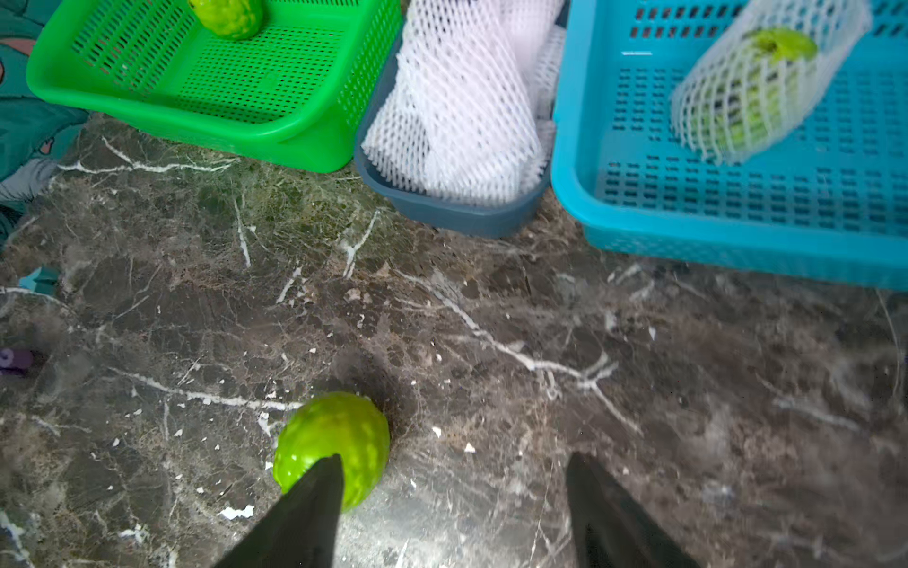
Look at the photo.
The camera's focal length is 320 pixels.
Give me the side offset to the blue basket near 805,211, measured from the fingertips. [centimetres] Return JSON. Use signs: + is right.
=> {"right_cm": 27.6}
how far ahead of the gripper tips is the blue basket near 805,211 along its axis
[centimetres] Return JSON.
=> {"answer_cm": 18.7}
